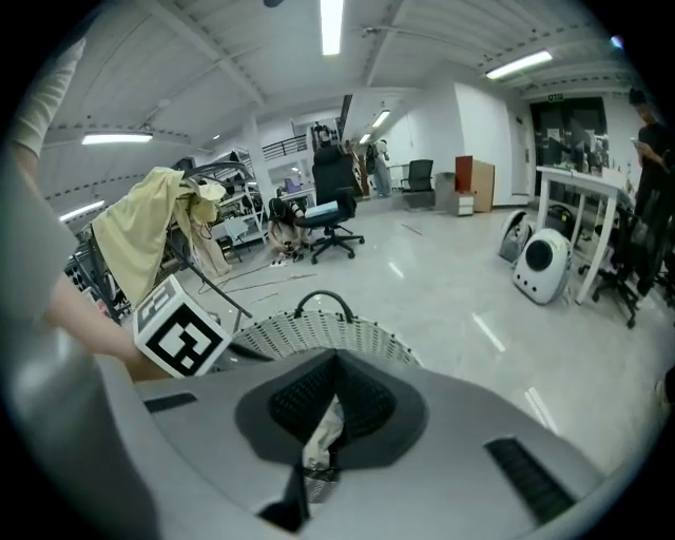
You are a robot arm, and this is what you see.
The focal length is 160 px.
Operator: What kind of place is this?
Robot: It is a large indoor workshop or office space with a shiny floor.
Operator: I want the one farther from the camera, the spot at (x=225, y=265) or the spot at (x=276, y=295). Return JSON.
Robot: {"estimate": "spot at (x=225, y=265)"}
Operator: What depth would a depth sensor at the camera report for the spot at (x=377, y=233) (feet)? Return JSON.
Robot: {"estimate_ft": 6.8}
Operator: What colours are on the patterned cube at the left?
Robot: Black and white
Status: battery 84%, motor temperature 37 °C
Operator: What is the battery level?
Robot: 84%
Operator: how much farther is the spot at (x=330, y=168) compared to the spot at (x=305, y=312)
I need it in feet. Return JSON.
Robot: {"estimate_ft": 3.9}
Operator: Looking at this photo, what's the depth of the basket near (x=315, y=335) (feet)? Return JSON.
Robot: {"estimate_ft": 1.3}
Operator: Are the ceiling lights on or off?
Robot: On
